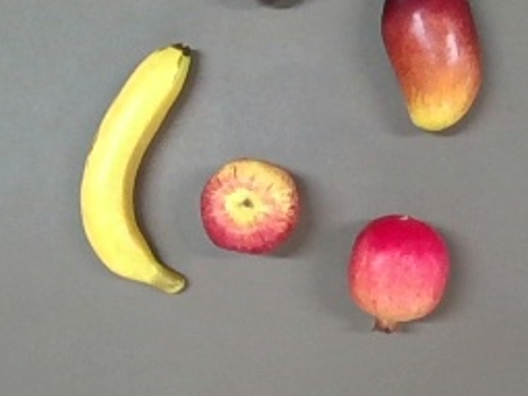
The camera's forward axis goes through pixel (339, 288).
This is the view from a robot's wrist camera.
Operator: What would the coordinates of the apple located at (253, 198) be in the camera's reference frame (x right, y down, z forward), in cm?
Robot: (-6.2, -6.5, 58.0)
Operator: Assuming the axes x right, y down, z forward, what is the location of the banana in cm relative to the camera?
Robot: (-15.3, -13.3, 60.8)
